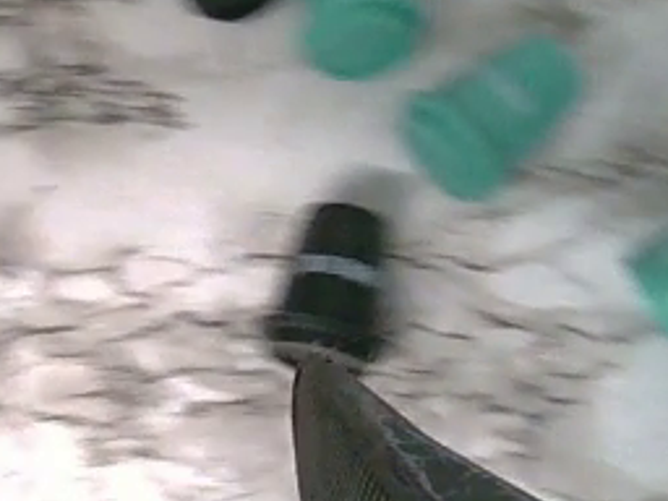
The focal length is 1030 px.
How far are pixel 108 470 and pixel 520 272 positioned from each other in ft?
0.440

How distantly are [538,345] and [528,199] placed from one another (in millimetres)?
41

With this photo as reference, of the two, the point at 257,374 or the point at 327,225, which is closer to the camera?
the point at 327,225

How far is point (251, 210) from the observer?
31.4 centimetres

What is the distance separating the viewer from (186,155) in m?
0.321

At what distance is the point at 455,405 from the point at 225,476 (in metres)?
0.069

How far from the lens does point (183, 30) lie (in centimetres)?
32.9

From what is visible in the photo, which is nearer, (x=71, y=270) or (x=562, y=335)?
(x=562, y=335)

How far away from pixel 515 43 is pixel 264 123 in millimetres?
76

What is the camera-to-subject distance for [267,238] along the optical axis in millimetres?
312

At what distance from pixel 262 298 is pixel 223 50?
0.264 ft

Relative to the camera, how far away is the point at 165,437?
305 mm

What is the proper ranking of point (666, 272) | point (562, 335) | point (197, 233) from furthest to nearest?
point (197, 233)
point (562, 335)
point (666, 272)

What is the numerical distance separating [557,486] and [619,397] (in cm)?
2.9

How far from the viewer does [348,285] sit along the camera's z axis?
0.277 m

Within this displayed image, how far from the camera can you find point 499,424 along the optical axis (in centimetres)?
29.3

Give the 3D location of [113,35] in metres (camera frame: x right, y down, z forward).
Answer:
(-0.072, -0.071, 0.332)

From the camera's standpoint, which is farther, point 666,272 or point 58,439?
point 58,439

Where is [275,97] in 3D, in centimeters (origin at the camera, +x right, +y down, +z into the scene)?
(-1.9, -4.7, 32.0)

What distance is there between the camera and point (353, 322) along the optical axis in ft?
0.896

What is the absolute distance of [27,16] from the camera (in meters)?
0.339

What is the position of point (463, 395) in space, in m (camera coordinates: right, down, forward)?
(0.035, 0.040, 0.296)

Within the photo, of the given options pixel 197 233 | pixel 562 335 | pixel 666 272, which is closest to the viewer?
pixel 666 272
